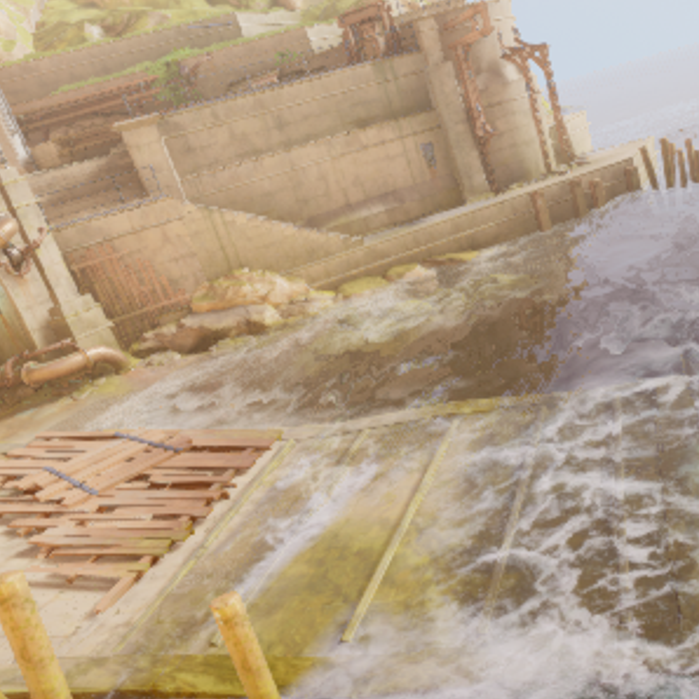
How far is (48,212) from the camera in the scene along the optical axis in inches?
1071

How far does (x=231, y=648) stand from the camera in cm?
701

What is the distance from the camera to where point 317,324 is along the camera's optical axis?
82.5 ft

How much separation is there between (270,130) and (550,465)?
20883 millimetres

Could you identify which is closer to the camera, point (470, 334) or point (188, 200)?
point (470, 334)

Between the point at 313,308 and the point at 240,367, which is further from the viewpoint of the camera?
the point at 313,308

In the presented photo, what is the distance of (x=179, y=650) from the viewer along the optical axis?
361 inches

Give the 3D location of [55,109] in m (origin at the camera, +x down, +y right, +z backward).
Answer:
(-10.02, -11.98, -35.09)

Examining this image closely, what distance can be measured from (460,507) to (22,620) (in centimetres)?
539

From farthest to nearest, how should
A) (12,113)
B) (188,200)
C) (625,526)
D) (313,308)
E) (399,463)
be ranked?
(12,113), (188,200), (313,308), (399,463), (625,526)

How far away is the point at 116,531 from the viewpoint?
1222cm

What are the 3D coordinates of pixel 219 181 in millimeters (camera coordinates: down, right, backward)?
(-5861, -4332, -28254)

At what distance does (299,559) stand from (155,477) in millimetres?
4372

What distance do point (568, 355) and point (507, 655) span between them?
11.1 metres

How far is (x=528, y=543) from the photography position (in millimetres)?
9097

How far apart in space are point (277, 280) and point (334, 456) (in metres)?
13.5

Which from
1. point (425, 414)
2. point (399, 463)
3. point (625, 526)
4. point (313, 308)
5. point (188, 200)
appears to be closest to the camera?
point (625, 526)

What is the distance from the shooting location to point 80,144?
3243 cm

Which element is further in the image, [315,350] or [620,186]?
[620,186]

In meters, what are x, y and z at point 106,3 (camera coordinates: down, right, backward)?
(-18.31, -12.40, -44.18)

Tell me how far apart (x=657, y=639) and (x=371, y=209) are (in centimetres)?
2410

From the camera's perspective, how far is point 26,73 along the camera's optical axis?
35.4 m

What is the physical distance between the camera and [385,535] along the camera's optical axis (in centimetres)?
1030
